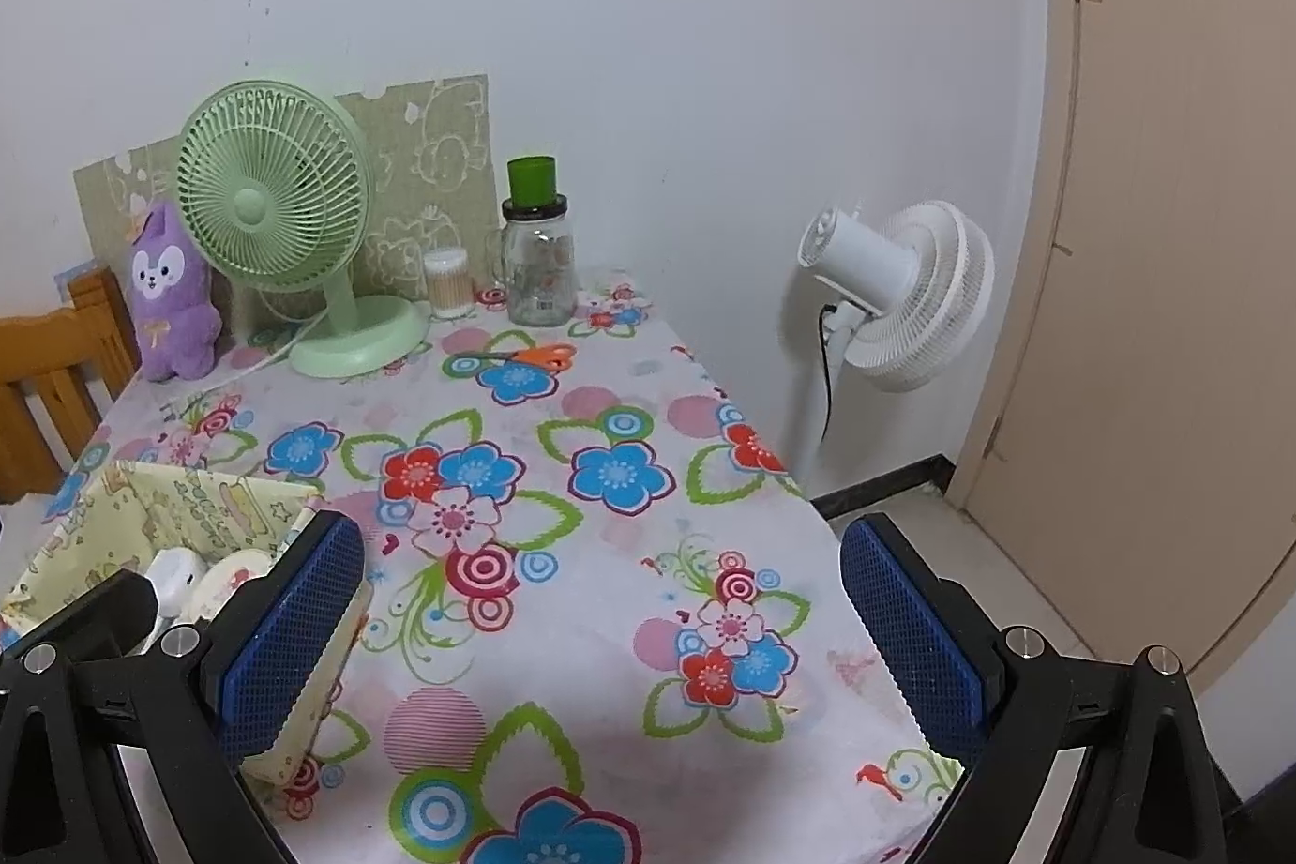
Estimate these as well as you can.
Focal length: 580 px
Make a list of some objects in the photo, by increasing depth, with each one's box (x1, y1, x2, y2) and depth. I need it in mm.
white plastic object: [178, 549, 273, 623]; 270 mm
green desk fan: [175, 81, 428, 378]; 425 mm
purple plush toy: [130, 201, 221, 381]; 555 mm
orange scissors: [470, 343, 577, 374]; 593 mm
glass jar: [491, 194, 578, 326]; 617 mm
white electric fan: [798, 201, 994, 483]; 689 mm
white plastic object: [798, 207, 919, 315]; 699 mm

